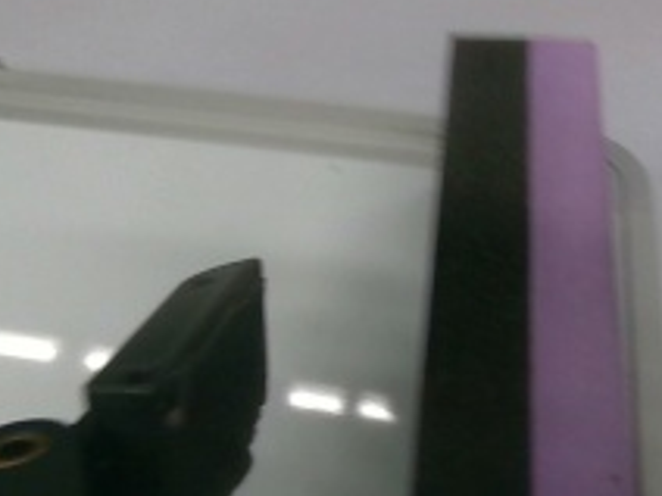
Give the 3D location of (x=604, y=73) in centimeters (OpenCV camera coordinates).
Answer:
(8.7, -5.6, 20.9)

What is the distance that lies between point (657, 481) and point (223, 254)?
0.361 feet

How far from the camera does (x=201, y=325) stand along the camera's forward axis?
0.260ft

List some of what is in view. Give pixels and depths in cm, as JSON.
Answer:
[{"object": "eraser", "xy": [526, 354], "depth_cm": 9.3}]

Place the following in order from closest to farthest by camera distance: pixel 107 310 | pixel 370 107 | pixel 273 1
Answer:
1. pixel 107 310
2. pixel 370 107
3. pixel 273 1

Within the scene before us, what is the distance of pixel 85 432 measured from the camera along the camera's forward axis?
0.070 m

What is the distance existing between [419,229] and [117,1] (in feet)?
0.468

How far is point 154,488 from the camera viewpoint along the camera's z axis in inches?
2.71

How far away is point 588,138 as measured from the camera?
114mm

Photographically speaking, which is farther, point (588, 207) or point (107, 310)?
point (107, 310)

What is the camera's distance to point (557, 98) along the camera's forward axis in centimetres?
12.0

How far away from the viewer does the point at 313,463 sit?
0.137m

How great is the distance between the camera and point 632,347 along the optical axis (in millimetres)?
151

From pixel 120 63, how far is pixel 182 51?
19mm

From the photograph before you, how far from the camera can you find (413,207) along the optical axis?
0.558ft

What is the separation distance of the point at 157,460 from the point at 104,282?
10.3cm

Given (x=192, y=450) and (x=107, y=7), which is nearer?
(x=192, y=450)

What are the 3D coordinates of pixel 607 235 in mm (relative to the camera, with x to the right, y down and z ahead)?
(43, -2, 102)
